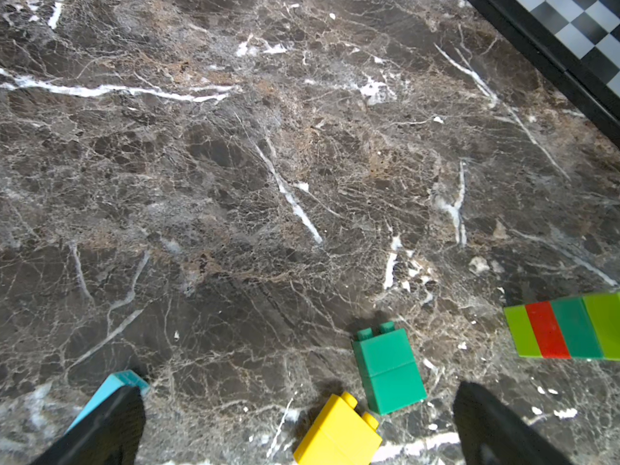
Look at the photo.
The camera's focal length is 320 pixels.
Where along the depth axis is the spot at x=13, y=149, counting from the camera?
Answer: about 0.202 m
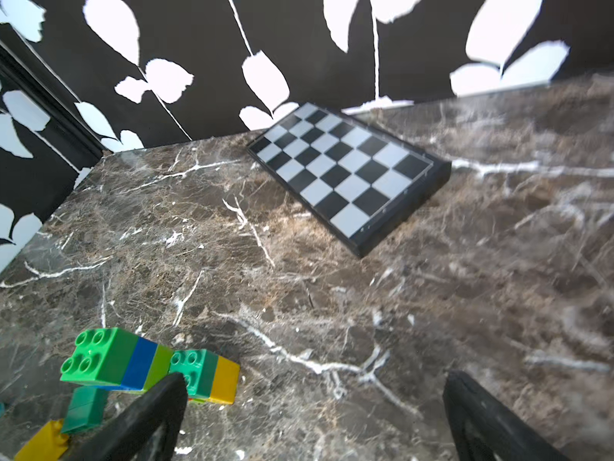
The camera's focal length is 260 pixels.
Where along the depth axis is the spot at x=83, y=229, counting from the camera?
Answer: about 0.507 m
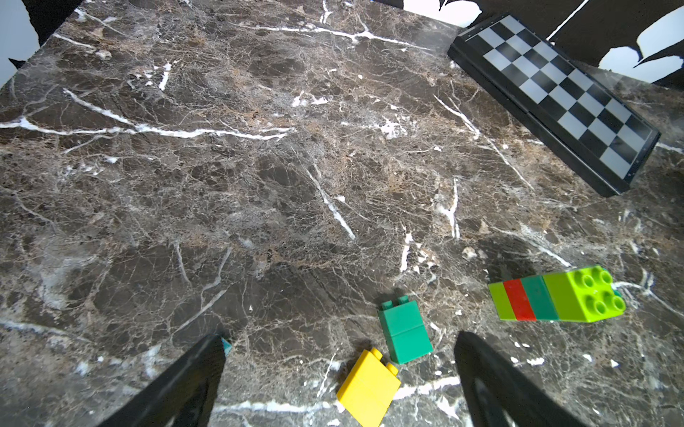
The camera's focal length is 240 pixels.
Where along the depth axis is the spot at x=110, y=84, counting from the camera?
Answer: about 0.258 m
